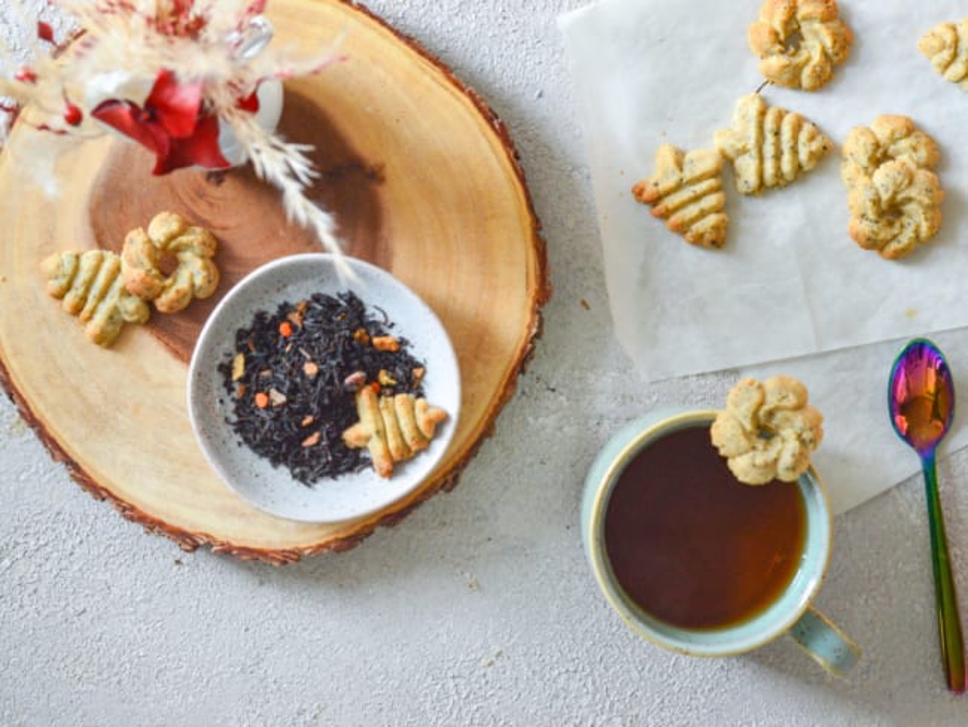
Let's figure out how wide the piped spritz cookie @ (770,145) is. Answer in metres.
Looks like 0.032 m.

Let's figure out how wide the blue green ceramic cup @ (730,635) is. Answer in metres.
Looks like 0.085 m.

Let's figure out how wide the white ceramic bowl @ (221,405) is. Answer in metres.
Looks like 0.099 m.

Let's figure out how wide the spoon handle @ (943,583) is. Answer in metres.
Looks like 0.007 m.

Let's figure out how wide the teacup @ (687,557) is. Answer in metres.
Looks like 0.089 m.

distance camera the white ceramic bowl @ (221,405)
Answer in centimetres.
It's roughly 56.7 cm from the lens.

